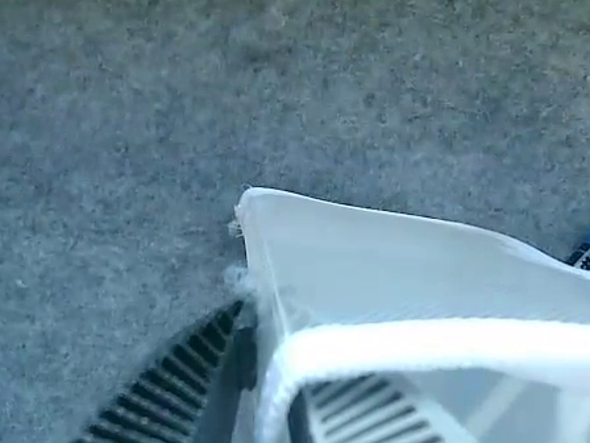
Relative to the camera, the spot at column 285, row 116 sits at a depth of 32.9 centimeters.
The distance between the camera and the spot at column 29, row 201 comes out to 32.2 centimeters.
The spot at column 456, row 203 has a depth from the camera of 31.5 centimeters.
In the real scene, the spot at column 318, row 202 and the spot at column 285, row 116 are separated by 5.2 centimeters, point to point.
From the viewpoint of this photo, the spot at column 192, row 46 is 34.0 centimeters away.
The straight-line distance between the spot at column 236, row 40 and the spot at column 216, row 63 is 1.8 centimeters.
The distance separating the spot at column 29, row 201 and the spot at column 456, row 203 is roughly 23.0 centimeters.
